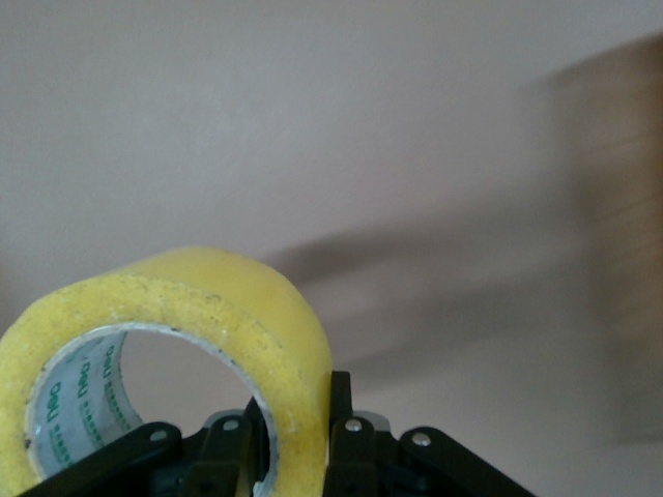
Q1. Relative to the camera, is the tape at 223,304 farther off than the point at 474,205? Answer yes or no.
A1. no

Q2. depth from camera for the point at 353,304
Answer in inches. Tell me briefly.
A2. The z-distance from the camera to the point at 353,304 is 12.1 inches.

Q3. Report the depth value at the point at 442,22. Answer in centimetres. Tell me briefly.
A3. In this image, the depth of the point at 442,22 is roughly 26.4 centimetres.

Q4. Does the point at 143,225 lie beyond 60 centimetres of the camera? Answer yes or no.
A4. no

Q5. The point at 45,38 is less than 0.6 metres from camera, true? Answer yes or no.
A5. yes

